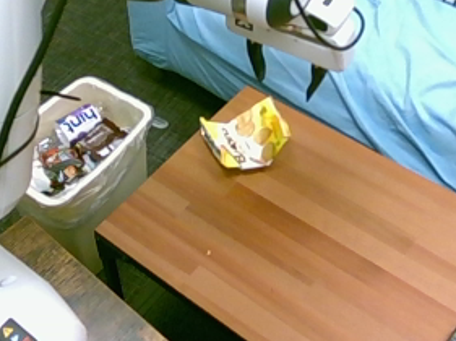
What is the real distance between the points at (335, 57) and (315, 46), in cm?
3.2
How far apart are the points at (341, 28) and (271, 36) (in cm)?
11.5
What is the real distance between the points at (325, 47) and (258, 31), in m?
0.110
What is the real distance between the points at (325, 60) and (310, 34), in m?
0.045
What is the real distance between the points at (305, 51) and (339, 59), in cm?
5.6
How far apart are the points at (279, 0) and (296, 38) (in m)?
0.186
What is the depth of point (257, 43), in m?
0.980
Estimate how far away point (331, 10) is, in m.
0.846
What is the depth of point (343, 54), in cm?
87.5
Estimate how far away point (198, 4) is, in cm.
79.6
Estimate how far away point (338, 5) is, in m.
0.852
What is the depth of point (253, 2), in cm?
74.1
